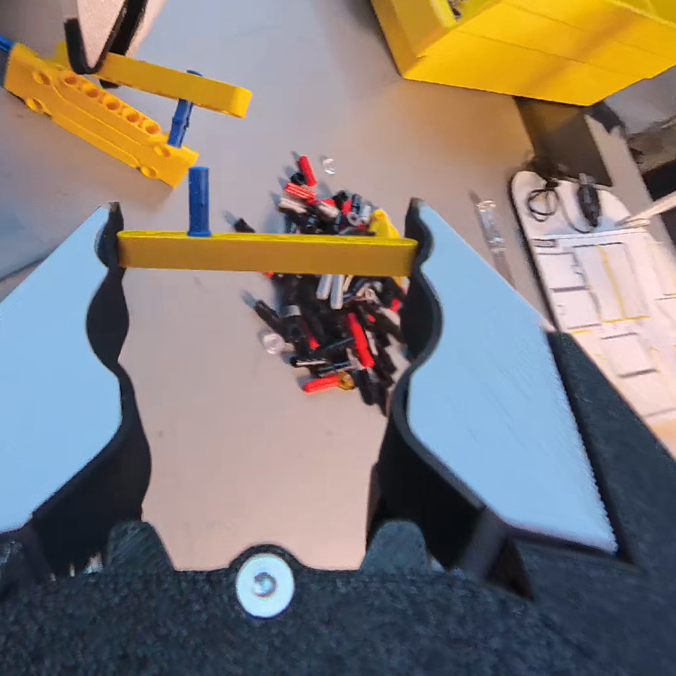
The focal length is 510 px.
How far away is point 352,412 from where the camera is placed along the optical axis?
23.2 centimetres

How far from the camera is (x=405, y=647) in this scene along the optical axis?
5.4 centimetres

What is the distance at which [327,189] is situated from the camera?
257 mm

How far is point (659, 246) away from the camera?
41.4 centimetres

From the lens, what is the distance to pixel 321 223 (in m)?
0.242

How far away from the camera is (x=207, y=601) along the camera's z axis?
5.4cm

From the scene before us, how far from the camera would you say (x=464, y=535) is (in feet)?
0.244

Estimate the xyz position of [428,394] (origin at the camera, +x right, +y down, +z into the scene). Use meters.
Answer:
(0.013, 0.007, 0.083)

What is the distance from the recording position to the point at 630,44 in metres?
0.368

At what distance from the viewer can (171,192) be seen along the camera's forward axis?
0.200m
